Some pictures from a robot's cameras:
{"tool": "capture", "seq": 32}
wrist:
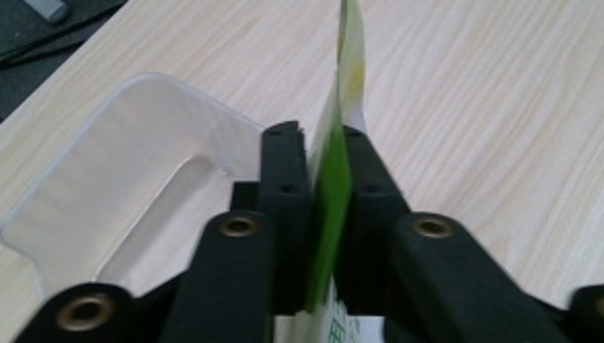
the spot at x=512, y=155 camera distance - 30.5cm
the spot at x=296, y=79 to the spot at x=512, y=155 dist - 16.2cm
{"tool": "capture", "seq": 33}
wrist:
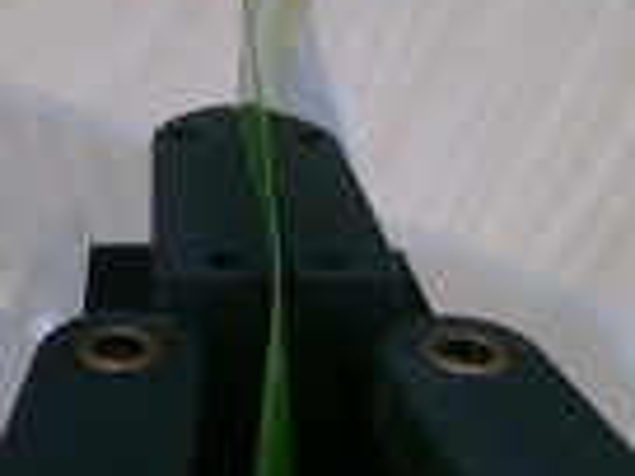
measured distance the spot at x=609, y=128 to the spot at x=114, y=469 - 31.1cm
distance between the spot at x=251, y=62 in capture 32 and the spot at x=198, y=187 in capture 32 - 11.1cm
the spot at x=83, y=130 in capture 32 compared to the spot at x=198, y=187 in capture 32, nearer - The spot at x=83, y=130 in capture 32
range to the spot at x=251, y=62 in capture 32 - 35.5cm
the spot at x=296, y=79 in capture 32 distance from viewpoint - 34.5cm
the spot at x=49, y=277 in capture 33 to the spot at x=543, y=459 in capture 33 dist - 27.3cm
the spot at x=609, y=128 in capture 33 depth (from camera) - 35.1cm
